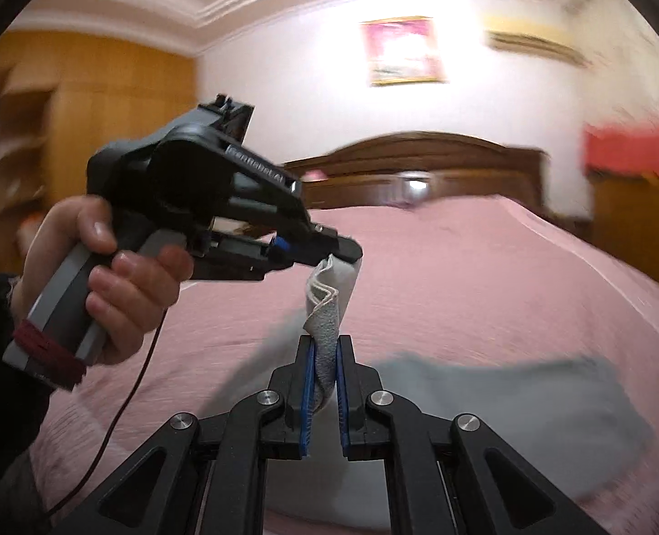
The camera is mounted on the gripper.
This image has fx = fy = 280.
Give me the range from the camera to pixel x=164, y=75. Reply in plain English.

The scene depth at pixel x=164, y=75 is 1.7 metres.

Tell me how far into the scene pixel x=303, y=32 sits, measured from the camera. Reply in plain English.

Pixel x=303, y=32 lies at roughly 1.8 metres from the camera.

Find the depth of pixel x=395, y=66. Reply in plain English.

In this image, the depth of pixel x=395, y=66 is roughly 1.7 metres.

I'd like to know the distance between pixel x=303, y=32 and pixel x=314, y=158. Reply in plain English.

A string stretched from pixel x=303, y=32 to pixel x=314, y=158 would measure 1.2 metres.

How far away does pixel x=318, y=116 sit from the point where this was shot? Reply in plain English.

The distance from the camera to pixel x=318, y=116 comes out to 2.0 metres.

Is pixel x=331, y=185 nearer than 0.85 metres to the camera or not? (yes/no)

no

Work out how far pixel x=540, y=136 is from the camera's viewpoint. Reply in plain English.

From where the picture was taken, pixel x=540, y=136 is about 1.5 metres away.

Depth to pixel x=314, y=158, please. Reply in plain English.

The distance from the camera to pixel x=314, y=158 comes out to 2.1 metres.

